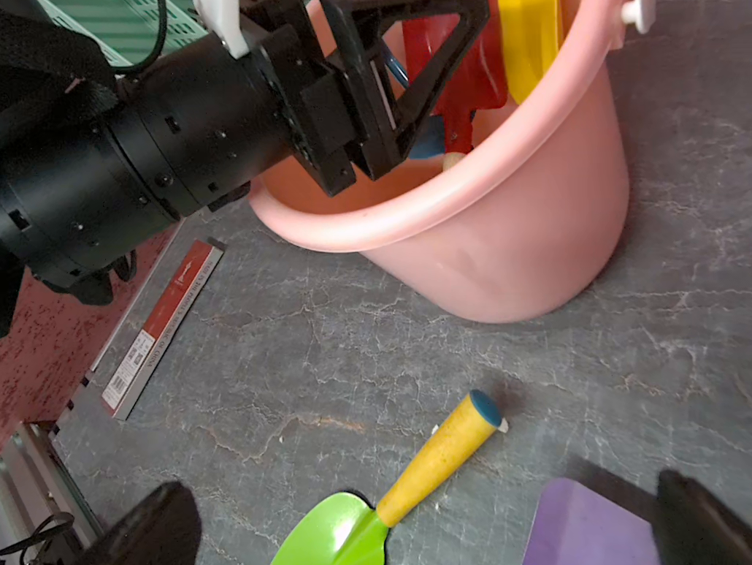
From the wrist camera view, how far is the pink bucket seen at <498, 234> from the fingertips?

15.3 centimeters

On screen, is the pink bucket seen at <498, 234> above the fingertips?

yes

